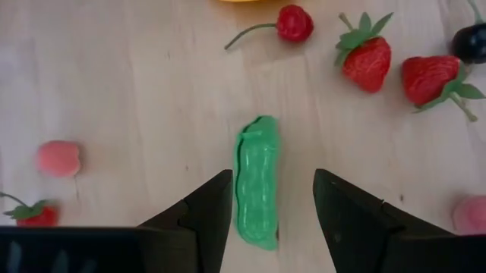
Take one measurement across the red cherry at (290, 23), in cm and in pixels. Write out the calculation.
Actual size ~ 2.5 cm
Endpoints: (276, 23), (313, 23)
Size in pixels = 313 - 276 = 37 px
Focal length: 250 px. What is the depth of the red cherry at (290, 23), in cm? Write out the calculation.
Depth = focal length * actual size / size in pixels = 250 * 2.5 / 37 = 16.9 cm
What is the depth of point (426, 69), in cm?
14.7
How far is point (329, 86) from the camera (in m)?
0.179
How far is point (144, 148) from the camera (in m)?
0.197
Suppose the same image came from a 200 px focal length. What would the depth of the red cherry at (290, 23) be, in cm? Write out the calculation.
Depth = focal length * actual size / size in pixels = 200 * 2.5 / 37 = 13.5 cm
